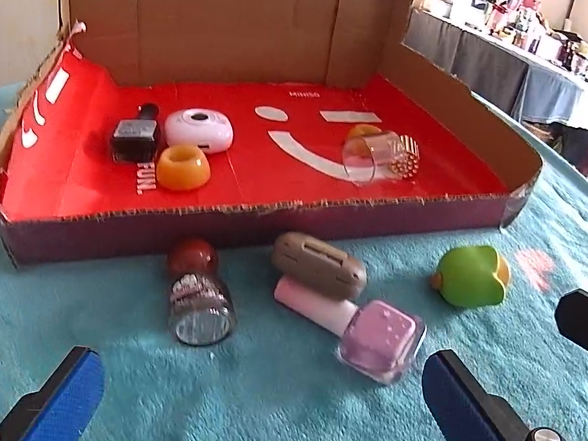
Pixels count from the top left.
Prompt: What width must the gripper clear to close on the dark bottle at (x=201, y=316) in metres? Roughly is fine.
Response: Approx. 0.03 meters

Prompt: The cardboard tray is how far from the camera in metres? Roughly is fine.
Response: Approx. 0.36 meters

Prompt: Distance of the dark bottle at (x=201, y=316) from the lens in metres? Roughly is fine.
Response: Approx. 0.17 meters

